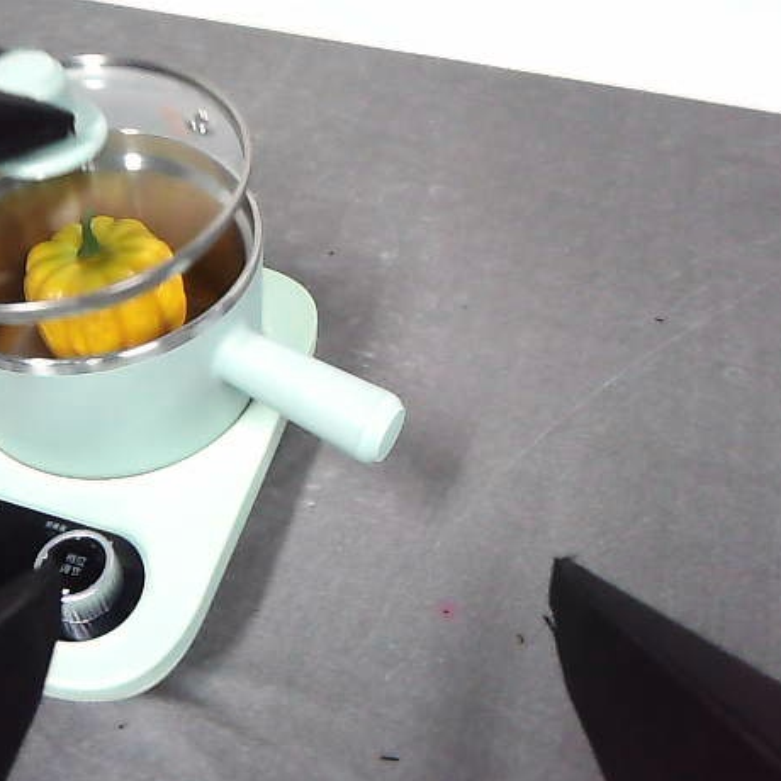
Query: Which side of the glossy yellow ribbed pumpkin is the inner side, facing the pot handle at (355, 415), in the image, left or right?
Result: right
Query: If the gripper drifted off the glossy yellow ribbed pumpkin and ended up over the pot handle, which way did it drift, right or left?
Result: right
Query: If y counts upward from the bottom of the image, does min(y of the glossy yellow ribbed pumpkin, y of the pot handle) equal the y of the glossy yellow ribbed pumpkin?
Result: no
Query: Suppose the wrist-camera picture is spun 180 degrees. Of the glossy yellow ribbed pumpkin or the pot handle, which ends up closer to the image's top?
Result: the pot handle
